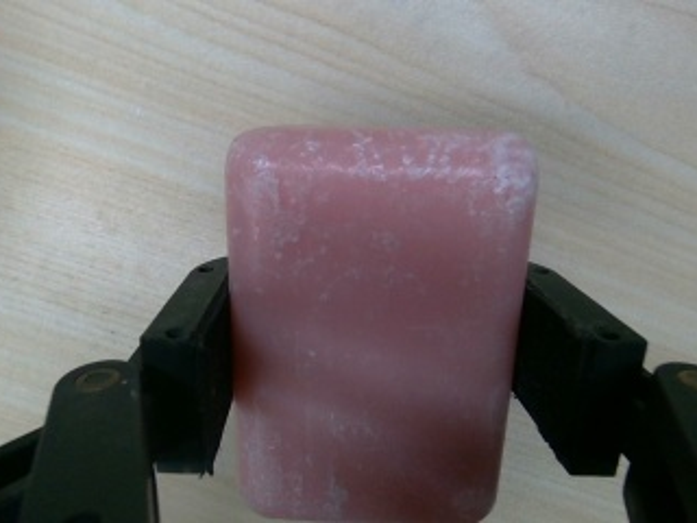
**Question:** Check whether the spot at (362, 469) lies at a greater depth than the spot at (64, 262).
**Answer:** no

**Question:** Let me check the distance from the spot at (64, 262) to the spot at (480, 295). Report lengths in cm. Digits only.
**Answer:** 11.6

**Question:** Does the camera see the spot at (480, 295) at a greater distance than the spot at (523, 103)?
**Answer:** no

